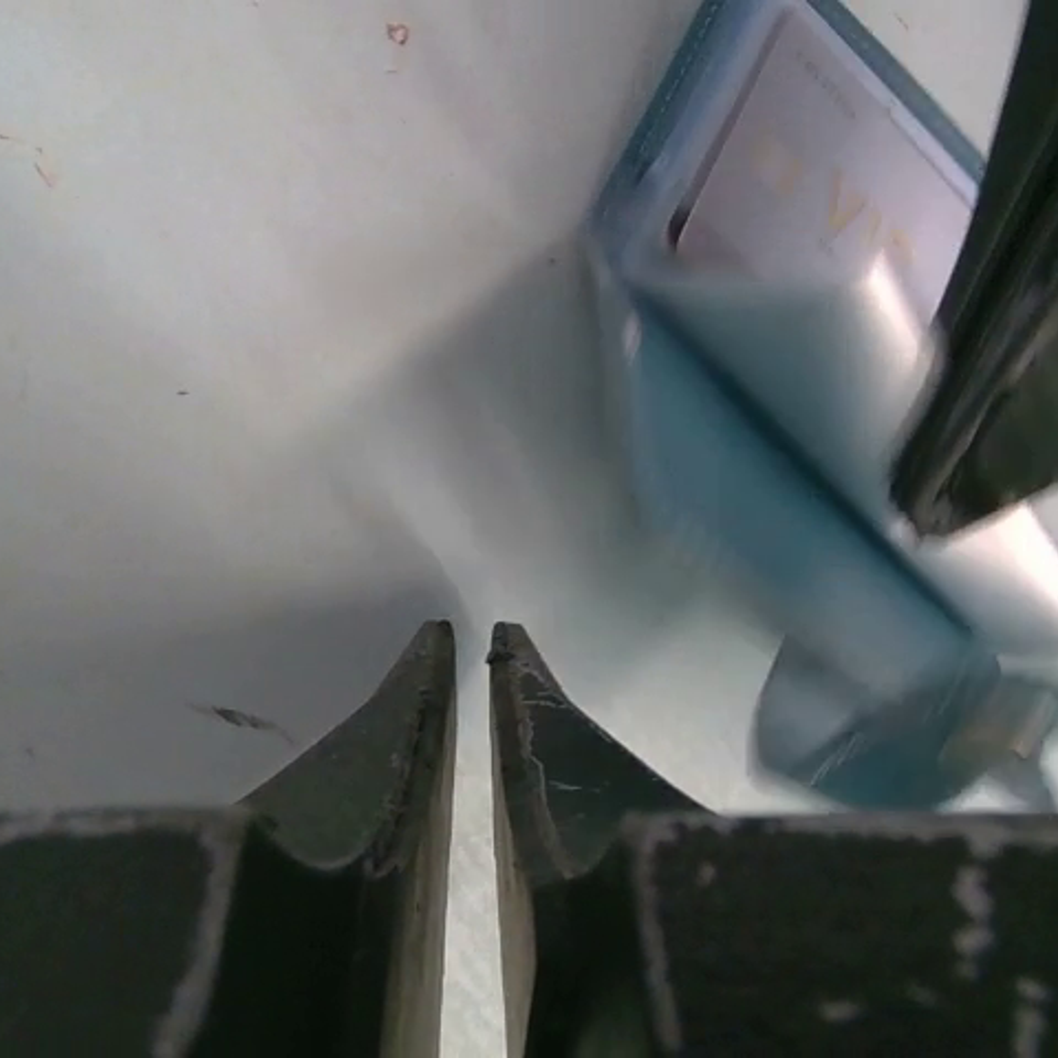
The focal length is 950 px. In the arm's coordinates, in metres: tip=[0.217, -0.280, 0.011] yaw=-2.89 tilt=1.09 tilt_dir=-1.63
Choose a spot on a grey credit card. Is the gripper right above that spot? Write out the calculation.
Grey credit card: at (823, 199)
Where the gripper would land: (450, 645)
Gap right in the picture ≈ 0.080 m
Gap up in the picture ≈ 0.091 m
Picture right, in the arm's axes = (cos(yaw), sin(yaw)) = (cos(-2.89), sin(-2.89)) = (-0.969, -0.249)
Picture up, in the arm's axes = (-sin(yaw), cos(yaw)) = (0.249, -0.969)
Move = gap right × picture right + gap up × picture up = 0.080 × (-0.969, -0.249) + 0.091 × (0.249, -0.969) = (-0.055, -0.108) m
Target = tip + move = (0.217, -0.280) + (-0.055, -0.108) = (0.162, -0.388) m
Distance to move = √((-0.055)² + (-0.108)²) = 0.121 m
Lined up (within 0.02 m)? 0.121 ≥ 0.02, so no
